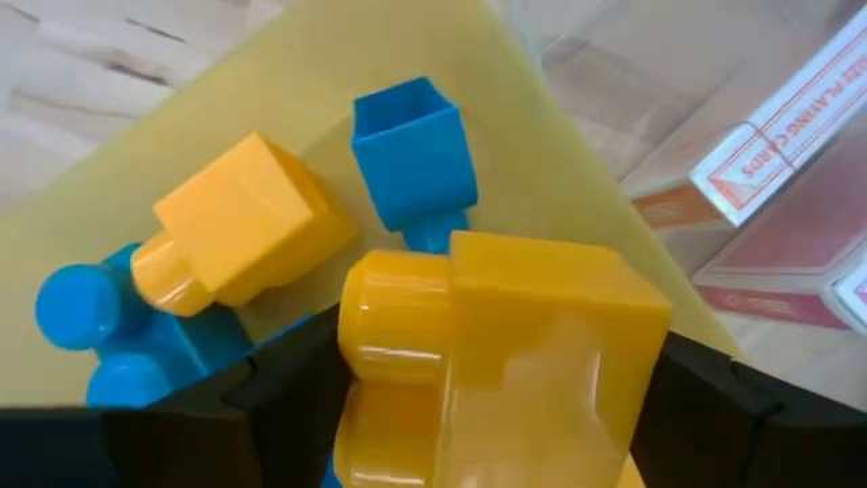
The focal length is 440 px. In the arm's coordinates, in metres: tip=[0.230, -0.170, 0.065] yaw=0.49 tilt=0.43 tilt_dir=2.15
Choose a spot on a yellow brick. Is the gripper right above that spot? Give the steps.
Yellow brick: at (501, 354)
Spot straight below the gripper: (477, 322)
Error right in the picture ≈ 0.003 m
Error up in the picture ≈ -0.004 m
Picture right, in the arm's axes = (cos(yaw), sin(yaw)) = (cos(0.49), sin(0.49)) = (0.882, 0.471)
Picture up, in the arm's axes = (-sin(yaw), cos(yaw)) = (-0.471, 0.882)
Move = error right · picture right + error up · picture up = 0.003 · (0.882, 0.471) + (-0.004) · (-0.471, 0.882) = (0.005, -0.002) m
Goal = tip + move = (0.230, -0.170) + (0.005, -0.002) = (0.235, -0.172) m
Distance to move = √(0.005² + (-0.002)²) = 0.005 m
Lined up (within 0.02 m)? 0.005 < 0.02, so yes
